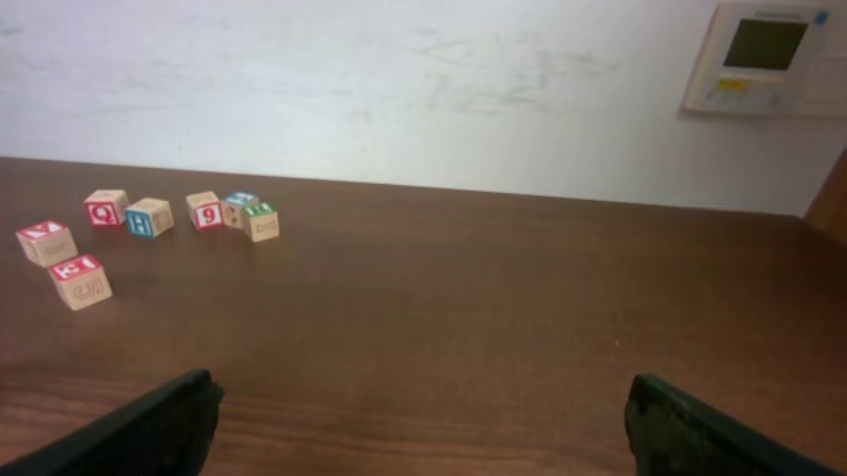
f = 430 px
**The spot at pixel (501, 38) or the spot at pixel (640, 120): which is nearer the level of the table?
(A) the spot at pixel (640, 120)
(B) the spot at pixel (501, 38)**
(A) the spot at pixel (640, 120)

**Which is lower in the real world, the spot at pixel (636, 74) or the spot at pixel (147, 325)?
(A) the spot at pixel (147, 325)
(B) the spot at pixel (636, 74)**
(A) the spot at pixel (147, 325)

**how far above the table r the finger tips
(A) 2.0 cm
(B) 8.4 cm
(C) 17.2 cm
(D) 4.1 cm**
(C) 17.2 cm

